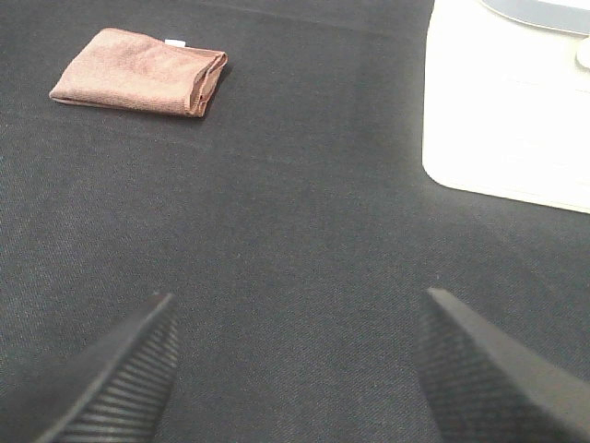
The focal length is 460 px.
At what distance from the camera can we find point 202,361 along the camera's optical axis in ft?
1.17

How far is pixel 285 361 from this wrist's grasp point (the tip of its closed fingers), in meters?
0.25

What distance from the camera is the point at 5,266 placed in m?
0.40

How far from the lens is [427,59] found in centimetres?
60.9

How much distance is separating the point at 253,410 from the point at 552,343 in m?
0.25

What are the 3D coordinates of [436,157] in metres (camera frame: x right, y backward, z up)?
(0.143, -0.468, 0.049)

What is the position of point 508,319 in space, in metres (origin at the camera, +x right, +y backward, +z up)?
(0.179, -0.390, -0.096)

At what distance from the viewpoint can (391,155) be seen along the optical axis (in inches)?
20.02

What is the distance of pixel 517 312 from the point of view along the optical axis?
15.53 inches

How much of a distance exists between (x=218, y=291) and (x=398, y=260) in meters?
0.17

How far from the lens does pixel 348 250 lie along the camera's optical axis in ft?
1.40

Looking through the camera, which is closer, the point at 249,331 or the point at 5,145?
the point at 249,331

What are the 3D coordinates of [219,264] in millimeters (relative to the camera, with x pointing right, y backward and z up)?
(-67, -410, -52)

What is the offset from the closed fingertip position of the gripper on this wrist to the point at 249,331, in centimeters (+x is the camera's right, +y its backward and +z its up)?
(-3.7, -25.1, -7.0)

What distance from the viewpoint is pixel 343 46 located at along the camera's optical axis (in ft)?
2.09

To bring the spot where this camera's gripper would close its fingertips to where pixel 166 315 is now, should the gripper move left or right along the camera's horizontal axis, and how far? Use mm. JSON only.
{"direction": "left", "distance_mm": 30}

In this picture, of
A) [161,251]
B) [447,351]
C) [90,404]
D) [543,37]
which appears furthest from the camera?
[161,251]

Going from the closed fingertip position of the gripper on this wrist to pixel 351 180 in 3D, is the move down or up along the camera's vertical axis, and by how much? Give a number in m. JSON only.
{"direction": "up", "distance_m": 0.058}

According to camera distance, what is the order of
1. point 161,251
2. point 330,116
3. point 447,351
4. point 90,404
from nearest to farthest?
point 90,404
point 447,351
point 161,251
point 330,116

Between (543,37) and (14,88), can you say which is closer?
(543,37)

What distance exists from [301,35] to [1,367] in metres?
0.52

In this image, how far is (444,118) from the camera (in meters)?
0.43

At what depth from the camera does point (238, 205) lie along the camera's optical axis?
1.488 ft

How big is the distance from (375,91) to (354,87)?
0.089ft

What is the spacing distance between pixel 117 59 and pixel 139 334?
0.54m

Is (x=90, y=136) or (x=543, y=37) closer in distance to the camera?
(x=543, y=37)

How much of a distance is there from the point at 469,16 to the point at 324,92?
23.4cm
